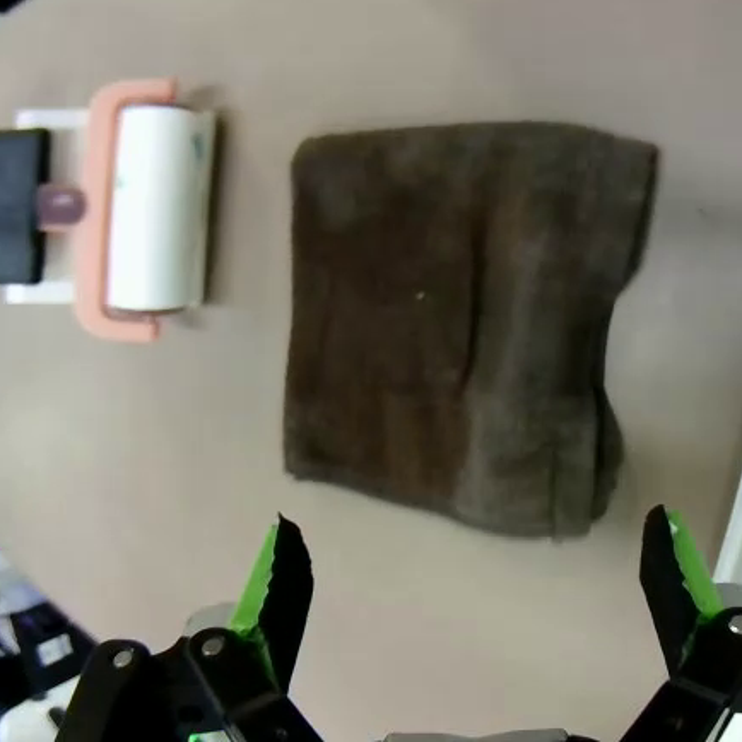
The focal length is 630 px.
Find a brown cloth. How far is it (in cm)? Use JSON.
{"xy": [467, 255], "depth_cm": 24.5}
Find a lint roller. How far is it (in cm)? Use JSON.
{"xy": [132, 216], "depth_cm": 28.0}
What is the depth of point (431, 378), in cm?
26.0
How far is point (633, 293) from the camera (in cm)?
22.7
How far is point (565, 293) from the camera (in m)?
0.223
